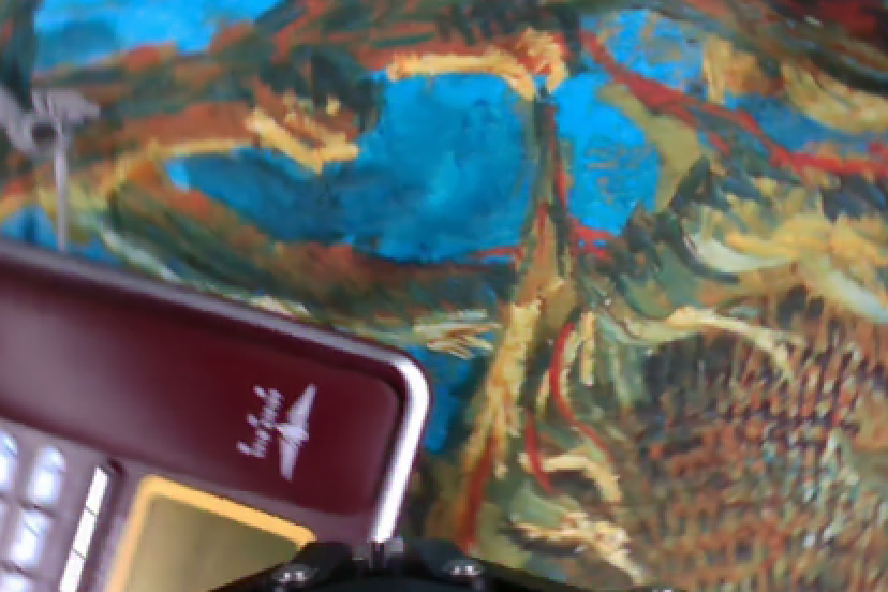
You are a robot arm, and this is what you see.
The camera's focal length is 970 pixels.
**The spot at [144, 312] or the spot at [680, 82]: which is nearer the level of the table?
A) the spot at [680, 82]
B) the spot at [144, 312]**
A

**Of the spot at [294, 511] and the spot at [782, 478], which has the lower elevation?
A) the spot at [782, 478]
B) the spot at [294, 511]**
A

